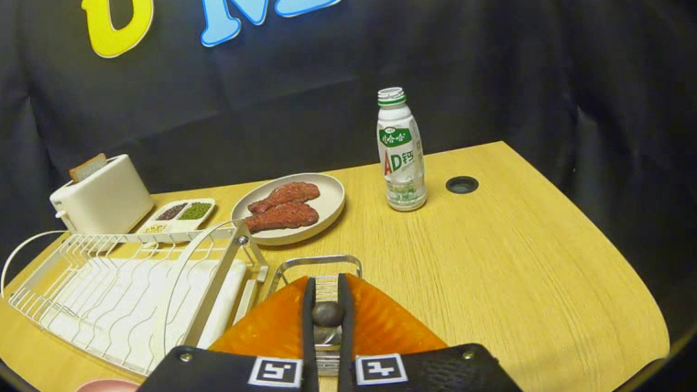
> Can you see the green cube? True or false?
False
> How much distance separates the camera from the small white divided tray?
51.1 centimetres
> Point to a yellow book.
I don't see any yellow book in this image.
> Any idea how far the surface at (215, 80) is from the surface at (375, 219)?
46.3 centimetres
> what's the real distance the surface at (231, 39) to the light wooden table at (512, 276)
64.7 centimetres
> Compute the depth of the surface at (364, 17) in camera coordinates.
44.2 centimetres
